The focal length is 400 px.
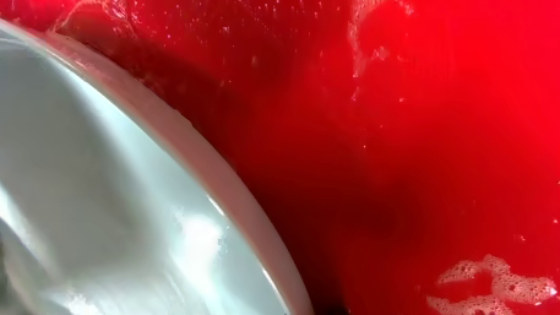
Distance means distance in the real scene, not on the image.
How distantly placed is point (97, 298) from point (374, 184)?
100 mm

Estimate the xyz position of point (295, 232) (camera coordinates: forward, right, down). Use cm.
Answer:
(8.9, 0.4, 1.7)

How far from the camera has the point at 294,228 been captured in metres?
0.09

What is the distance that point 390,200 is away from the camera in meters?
0.08

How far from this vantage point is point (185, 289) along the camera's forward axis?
0.365 feet

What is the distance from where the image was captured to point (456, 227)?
7.2 cm

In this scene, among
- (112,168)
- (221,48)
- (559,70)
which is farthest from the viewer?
(112,168)

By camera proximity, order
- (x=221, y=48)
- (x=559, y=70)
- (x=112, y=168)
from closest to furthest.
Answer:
(x=559, y=70) → (x=221, y=48) → (x=112, y=168)

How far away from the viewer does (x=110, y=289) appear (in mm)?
125

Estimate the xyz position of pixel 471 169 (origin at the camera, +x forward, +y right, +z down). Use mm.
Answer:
(68, 34, 2)

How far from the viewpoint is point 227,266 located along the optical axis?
0.10 metres

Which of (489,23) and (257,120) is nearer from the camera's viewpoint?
(489,23)

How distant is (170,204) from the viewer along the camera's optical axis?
0.10 m

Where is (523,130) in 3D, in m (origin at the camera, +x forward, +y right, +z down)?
(0.062, 0.040, -0.005)

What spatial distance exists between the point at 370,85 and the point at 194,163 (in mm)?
43

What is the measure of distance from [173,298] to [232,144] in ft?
0.18

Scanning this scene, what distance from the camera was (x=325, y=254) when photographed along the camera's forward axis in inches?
3.44

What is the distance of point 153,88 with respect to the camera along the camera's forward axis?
9.6cm

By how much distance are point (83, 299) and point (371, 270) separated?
0.319 feet

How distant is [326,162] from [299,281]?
2.9cm

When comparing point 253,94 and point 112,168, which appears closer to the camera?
point 253,94
